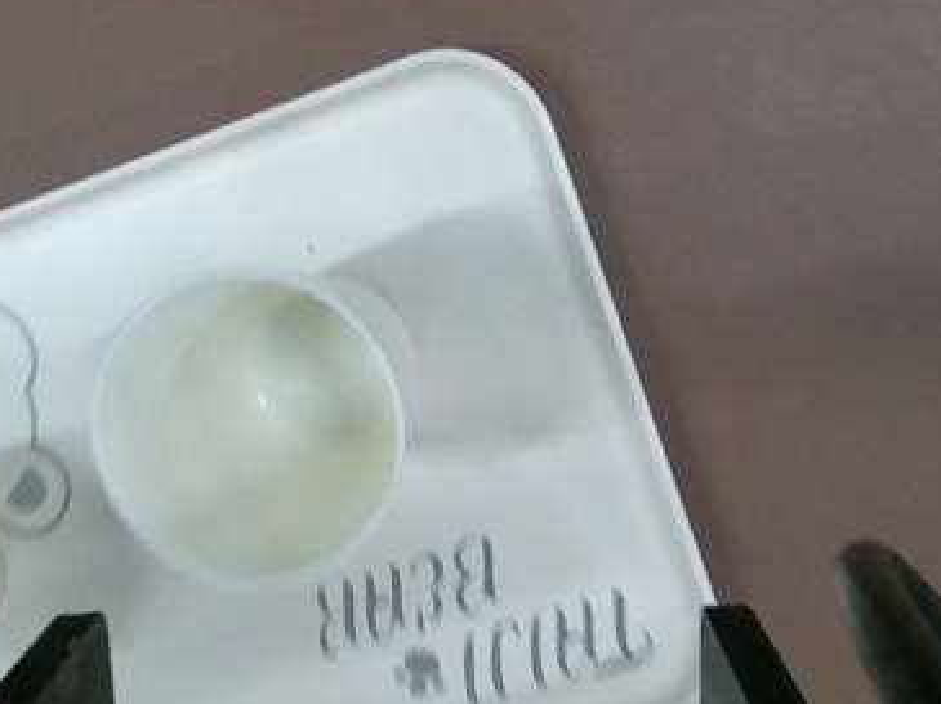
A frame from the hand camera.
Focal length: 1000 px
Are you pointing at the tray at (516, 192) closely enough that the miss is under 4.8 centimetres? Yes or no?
No.
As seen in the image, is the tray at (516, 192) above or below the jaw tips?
In the image, the tray at (516, 192) is above the jaw tips.
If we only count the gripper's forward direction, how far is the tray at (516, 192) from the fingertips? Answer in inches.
That'd be 5.9 inches.
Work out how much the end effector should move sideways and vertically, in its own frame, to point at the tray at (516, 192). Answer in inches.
It's 1.0 inches right and 2.5 inches up in the gripper's frame.
